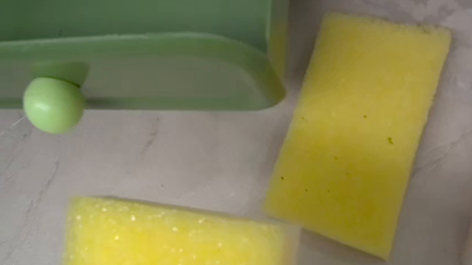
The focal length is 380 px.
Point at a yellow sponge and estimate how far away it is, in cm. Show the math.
Location: (340, 176)
Edge pixels: (325, 235), (386, 22)
Size in pixels = √((386 − 325)² + (235 − 22)²) = 222 px
Real size ≈ 11.5 cm
Depth = focal length × real size ÷ size in pixels = 380 × 11.5 ÷ 222 = 19.7 cm
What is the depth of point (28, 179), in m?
0.282
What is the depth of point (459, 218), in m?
0.195
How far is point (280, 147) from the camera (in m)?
0.235
